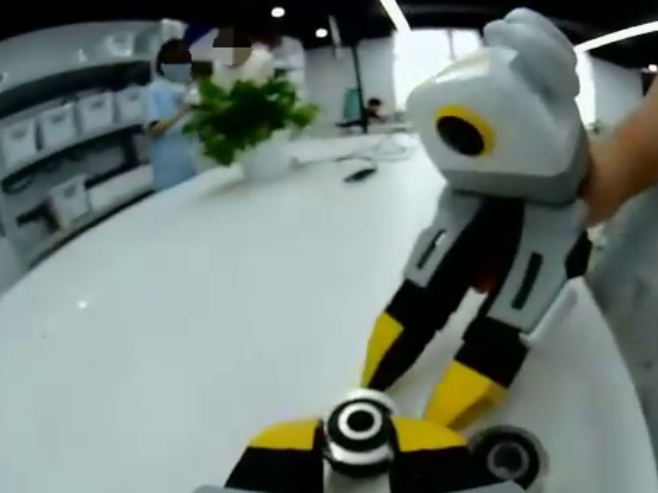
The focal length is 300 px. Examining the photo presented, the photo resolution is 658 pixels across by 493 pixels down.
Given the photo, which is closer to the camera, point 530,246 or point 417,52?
point 530,246

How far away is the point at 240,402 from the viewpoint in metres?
0.155

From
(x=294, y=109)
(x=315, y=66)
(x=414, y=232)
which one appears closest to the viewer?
(x=414, y=232)

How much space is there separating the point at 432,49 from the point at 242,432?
5.538m

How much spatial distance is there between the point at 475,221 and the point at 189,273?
1.021ft

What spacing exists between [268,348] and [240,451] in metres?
0.081

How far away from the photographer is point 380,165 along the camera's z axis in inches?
29.66

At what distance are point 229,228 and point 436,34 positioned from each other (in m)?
5.388

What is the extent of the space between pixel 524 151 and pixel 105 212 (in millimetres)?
2398

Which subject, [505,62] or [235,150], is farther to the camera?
[235,150]

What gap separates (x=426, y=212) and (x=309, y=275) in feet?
0.680

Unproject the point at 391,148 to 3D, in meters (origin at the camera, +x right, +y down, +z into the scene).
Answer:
(0.218, -0.353, 1.007)

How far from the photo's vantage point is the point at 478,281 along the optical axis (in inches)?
6.13

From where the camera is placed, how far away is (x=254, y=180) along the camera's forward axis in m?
0.766

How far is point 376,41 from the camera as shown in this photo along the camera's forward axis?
431.2 cm

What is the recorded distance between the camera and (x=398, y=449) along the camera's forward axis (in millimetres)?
77

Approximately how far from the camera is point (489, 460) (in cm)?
8.4

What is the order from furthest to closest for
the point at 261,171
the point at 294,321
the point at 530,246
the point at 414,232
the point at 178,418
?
1. the point at 261,171
2. the point at 414,232
3. the point at 294,321
4. the point at 178,418
5. the point at 530,246

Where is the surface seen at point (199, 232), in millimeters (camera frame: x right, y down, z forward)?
(-216, -27, 463)

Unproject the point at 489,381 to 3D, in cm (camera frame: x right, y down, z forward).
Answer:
(6.1, 5.0, 9.2)

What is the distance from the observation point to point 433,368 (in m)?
0.160

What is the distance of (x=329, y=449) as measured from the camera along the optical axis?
0.349ft

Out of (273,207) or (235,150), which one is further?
(235,150)
